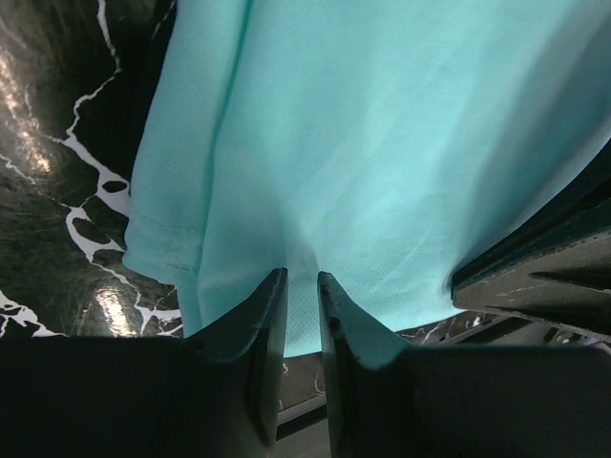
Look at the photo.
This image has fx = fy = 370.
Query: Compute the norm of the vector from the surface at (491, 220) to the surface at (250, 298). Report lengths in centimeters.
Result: 12.7 cm
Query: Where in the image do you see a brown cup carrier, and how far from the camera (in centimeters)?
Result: not in frame
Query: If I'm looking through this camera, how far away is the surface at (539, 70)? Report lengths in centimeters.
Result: 14.6 cm
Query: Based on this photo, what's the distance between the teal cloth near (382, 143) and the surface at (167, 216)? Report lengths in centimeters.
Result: 8.2 cm
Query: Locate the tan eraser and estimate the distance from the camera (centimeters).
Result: can't see any tan eraser
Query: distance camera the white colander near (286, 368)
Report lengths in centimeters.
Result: not in view
